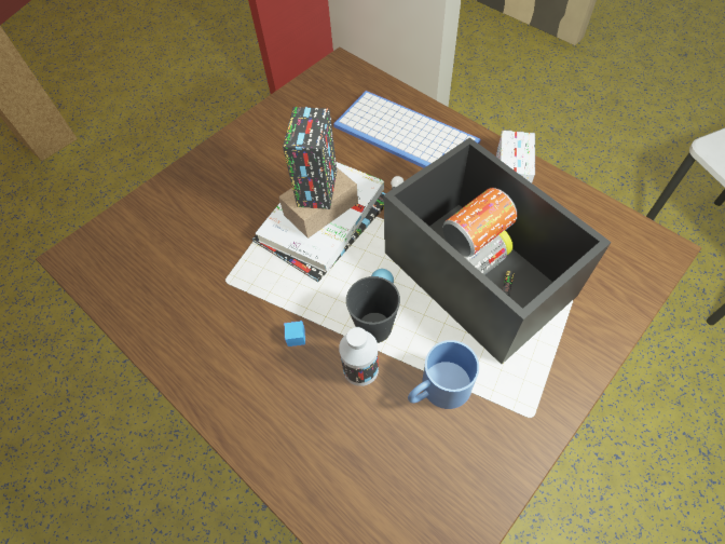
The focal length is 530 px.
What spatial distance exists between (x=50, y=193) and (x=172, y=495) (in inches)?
52.87

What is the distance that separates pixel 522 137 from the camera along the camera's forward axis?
1.046m

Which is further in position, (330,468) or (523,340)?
(523,340)

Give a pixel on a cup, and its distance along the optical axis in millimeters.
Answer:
[373, 306], 917 millimeters

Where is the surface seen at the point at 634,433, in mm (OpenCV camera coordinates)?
(812, 480, 1544)

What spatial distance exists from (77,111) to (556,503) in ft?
8.083

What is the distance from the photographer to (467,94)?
2352 millimetres

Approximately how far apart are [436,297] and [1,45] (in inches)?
74.57

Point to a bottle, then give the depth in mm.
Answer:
(359, 356), 787 mm

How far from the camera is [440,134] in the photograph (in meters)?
1.143

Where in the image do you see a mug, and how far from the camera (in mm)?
(449, 374), 867 mm

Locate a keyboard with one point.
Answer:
(399,130)

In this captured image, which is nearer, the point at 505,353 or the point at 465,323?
the point at 505,353

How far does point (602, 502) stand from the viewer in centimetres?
145.0

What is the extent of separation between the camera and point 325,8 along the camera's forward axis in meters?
2.132

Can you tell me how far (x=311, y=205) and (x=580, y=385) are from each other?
1.807ft

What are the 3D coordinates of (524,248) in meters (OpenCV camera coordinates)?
(0.299, -0.043, 0.960)

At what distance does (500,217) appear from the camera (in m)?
0.865

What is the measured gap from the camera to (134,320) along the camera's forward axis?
955 mm

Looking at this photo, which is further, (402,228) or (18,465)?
(18,465)

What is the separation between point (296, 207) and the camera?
0.951m
